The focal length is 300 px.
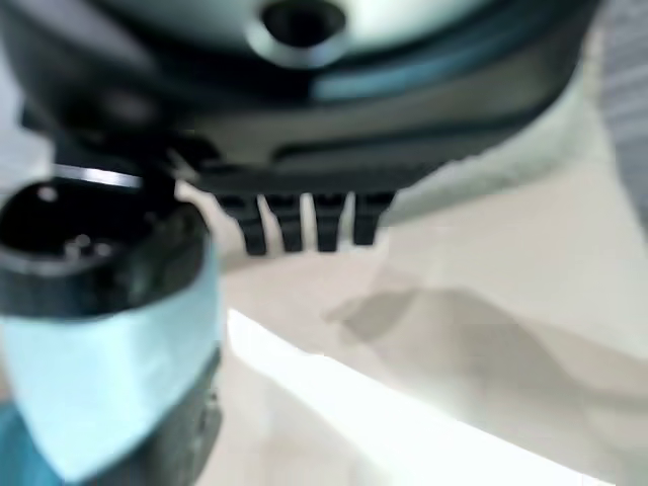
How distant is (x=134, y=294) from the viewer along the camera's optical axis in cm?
6.4

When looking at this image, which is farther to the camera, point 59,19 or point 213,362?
point 213,362

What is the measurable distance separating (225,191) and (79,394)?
56mm

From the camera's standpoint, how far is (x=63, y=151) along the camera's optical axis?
0.061 meters

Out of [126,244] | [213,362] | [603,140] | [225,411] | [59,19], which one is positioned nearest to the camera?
[59,19]

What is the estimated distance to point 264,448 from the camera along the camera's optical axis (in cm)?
28.0

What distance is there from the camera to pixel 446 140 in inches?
2.18

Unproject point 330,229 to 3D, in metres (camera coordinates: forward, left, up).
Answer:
(0.118, -0.003, 0.009)

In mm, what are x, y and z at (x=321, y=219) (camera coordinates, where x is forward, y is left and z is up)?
(113, 0, 13)

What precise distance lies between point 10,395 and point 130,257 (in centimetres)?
48.2

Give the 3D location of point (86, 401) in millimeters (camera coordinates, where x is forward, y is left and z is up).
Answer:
(69, 53, -33)

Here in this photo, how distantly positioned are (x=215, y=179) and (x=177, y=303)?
0.101ft

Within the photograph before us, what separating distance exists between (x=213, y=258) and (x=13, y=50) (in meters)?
0.055

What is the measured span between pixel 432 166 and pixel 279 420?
0.928ft

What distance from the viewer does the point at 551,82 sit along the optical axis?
50mm

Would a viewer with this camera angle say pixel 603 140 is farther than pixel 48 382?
Yes

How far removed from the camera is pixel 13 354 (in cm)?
6.5

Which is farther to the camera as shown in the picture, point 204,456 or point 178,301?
point 204,456

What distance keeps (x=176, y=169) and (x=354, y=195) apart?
6.2cm

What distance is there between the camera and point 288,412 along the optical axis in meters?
0.281

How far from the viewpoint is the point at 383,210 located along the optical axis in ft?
0.349

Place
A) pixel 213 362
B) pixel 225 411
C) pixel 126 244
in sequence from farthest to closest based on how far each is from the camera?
pixel 225 411, pixel 213 362, pixel 126 244

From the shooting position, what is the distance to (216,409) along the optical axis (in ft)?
0.341
